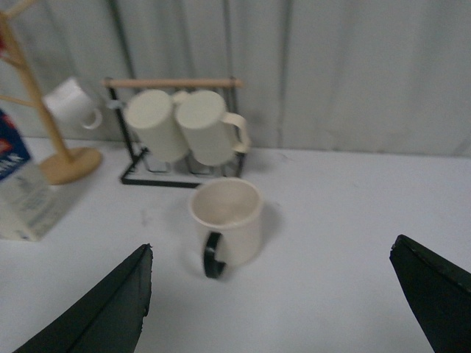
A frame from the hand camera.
For a two-finger grasp, how wide is the cup located at (226,205)?
Answer:
80 millimetres.
How long is the cup located at (226,205)?
Answer:
121 millimetres.
What's the minimum gripper opening that fits around the small white mug located at (72,102)?
Answer:
88 millimetres.
